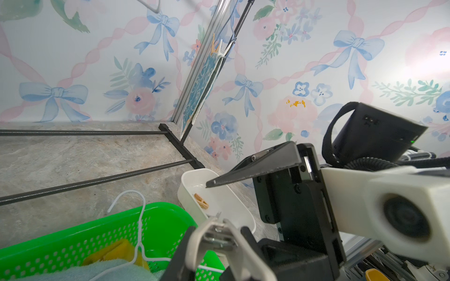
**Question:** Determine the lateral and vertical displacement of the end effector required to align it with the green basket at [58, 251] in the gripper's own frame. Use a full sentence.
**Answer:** The gripper should go 20.5 centimetres to the left and 11.5 centimetres down.

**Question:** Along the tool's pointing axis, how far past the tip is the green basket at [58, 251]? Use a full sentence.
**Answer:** The forward offset of the green basket at [58, 251] from the gripper's fingertips along the approach axis is 5.7 centimetres.

